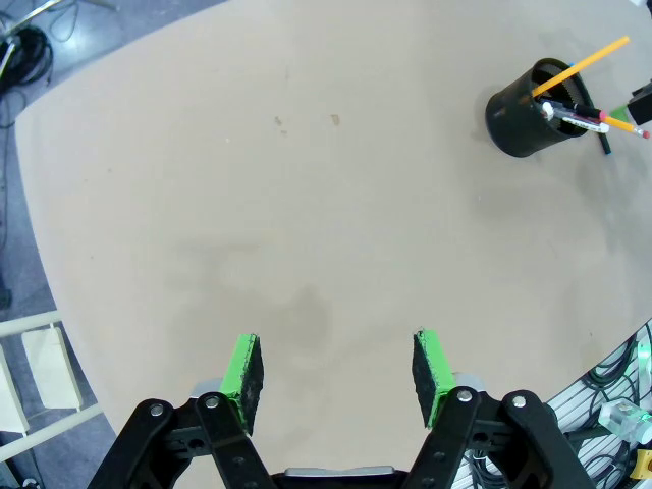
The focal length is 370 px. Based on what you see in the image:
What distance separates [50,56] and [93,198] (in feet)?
4.742

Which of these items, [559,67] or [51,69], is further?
[51,69]

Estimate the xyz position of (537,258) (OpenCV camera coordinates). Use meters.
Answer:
(0.242, 0.010, 0.377)

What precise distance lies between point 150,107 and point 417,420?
1.465 feet

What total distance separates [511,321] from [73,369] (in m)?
1.458

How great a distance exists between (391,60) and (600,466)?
890mm

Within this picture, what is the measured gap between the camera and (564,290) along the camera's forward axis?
1.250 ft

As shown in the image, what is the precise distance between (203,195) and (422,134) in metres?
0.232

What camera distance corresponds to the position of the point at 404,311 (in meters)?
0.367

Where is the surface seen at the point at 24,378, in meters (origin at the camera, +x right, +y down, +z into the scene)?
(-1.287, 0.550, 1.134)

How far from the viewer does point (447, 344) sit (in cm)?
37.1

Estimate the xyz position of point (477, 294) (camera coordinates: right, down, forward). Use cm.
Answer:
(16.2, 4.8, 37.2)

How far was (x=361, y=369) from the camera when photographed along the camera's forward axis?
1.198 ft

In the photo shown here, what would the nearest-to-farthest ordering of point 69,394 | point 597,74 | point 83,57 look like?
point 597,74
point 69,394
point 83,57

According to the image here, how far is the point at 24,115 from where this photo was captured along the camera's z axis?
0.331 meters

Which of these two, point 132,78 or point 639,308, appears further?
point 639,308

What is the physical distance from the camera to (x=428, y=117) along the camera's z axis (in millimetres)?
365

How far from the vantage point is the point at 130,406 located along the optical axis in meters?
0.349

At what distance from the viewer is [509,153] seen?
0.368m

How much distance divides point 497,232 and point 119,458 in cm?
39.0

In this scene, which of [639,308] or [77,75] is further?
[639,308]

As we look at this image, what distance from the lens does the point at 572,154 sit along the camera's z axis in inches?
14.95

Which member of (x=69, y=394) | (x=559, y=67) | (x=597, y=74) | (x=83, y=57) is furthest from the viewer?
(x=83, y=57)
